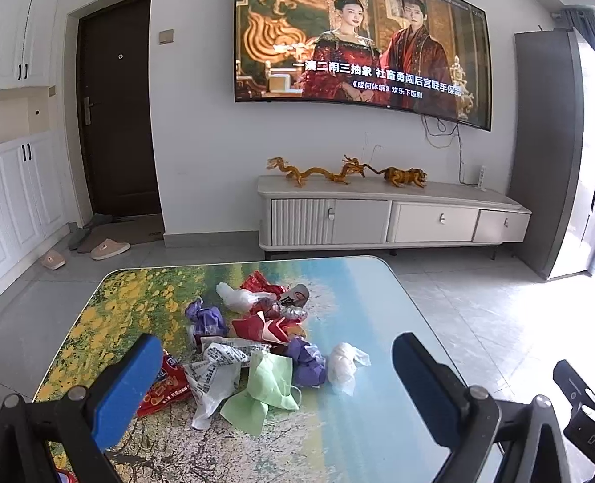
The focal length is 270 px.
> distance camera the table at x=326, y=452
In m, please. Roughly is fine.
Roughly 0.21 m from the viewpoint.
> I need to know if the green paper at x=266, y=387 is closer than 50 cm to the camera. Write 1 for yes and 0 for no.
1
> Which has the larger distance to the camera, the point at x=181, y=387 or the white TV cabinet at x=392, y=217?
That would be the white TV cabinet at x=392, y=217.
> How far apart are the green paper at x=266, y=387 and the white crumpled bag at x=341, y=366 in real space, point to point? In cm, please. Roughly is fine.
9 cm
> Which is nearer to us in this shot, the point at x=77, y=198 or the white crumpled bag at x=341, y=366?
I'd say the white crumpled bag at x=341, y=366.
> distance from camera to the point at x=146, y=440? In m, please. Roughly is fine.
Somewhere near 0.20 m.
